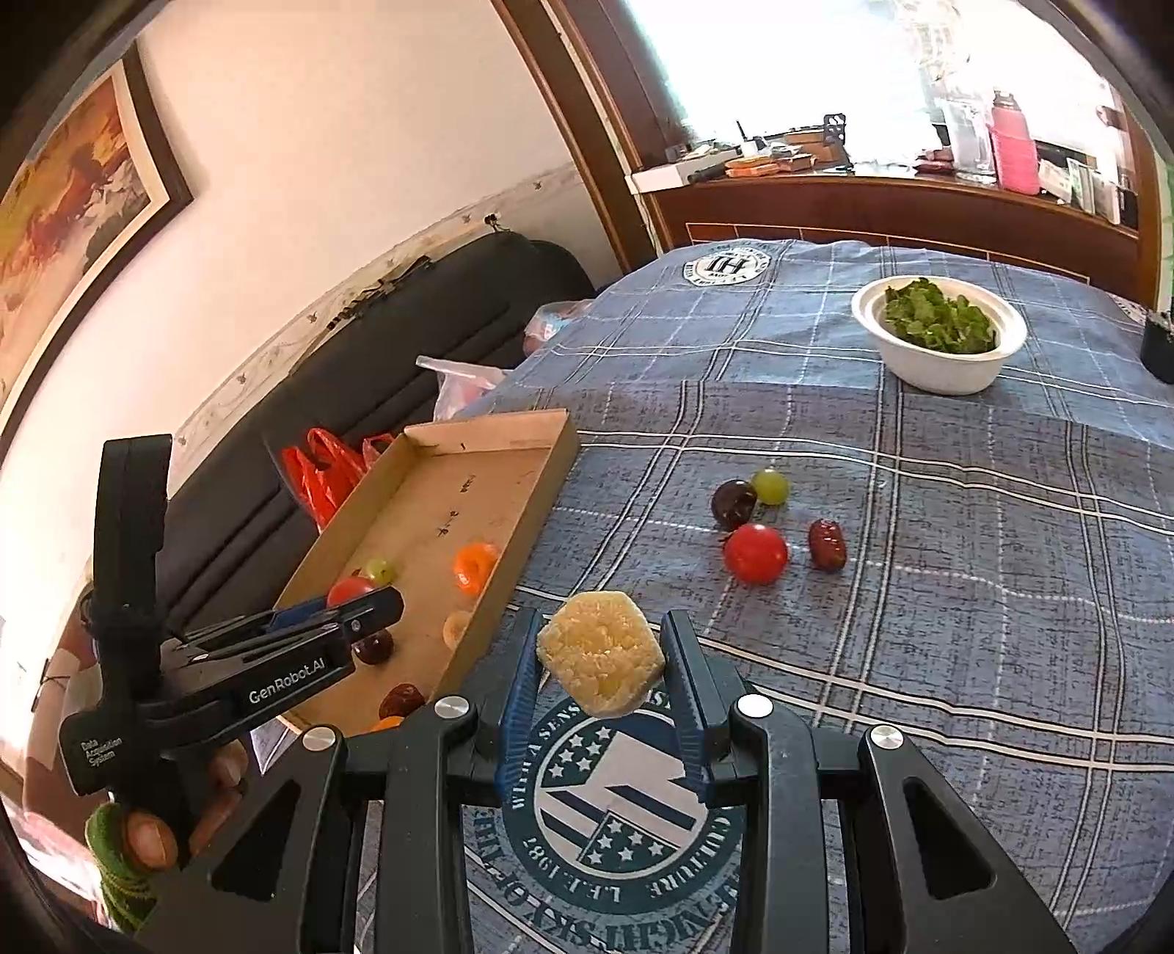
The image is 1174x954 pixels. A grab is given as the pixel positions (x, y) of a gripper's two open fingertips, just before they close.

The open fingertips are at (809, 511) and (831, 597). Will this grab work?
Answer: Yes

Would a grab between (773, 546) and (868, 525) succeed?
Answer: No

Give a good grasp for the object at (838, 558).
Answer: [[812, 511], [846, 591]]

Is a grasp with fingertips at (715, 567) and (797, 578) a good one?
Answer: Yes

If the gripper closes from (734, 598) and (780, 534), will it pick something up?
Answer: Yes

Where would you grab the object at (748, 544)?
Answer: [[709, 574], [806, 556]]

